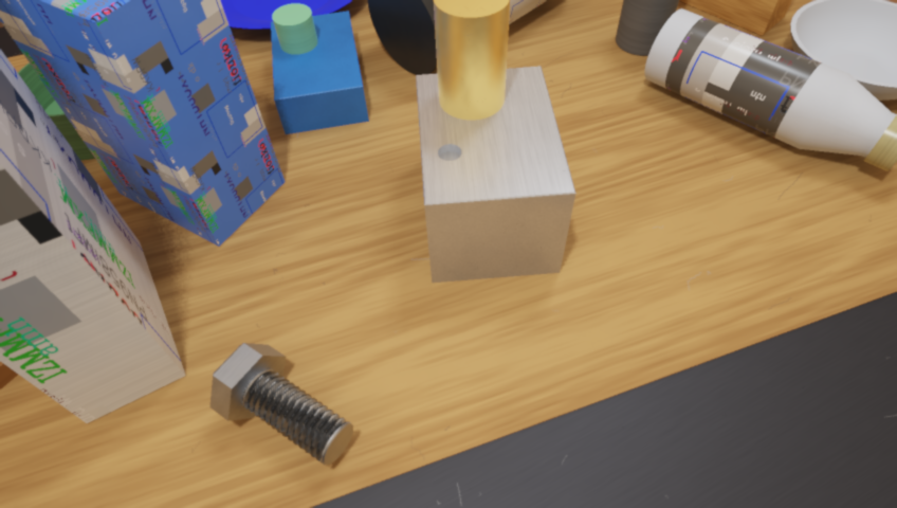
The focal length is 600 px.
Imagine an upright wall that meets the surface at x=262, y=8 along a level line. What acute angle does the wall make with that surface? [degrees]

~90 deg

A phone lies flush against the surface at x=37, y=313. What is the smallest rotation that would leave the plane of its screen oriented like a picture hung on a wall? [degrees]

~0 deg

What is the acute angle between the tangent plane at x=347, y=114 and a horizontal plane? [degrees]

~90 deg

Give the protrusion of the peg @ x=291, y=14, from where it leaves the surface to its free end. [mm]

~21 millimetres

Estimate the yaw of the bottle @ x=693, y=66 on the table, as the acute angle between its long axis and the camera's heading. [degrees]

~46 deg

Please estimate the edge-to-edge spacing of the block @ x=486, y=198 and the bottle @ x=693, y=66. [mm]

~91 millimetres

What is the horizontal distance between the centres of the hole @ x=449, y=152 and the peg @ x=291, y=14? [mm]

~173 millimetres

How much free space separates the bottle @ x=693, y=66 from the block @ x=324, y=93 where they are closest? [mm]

~179 millimetres

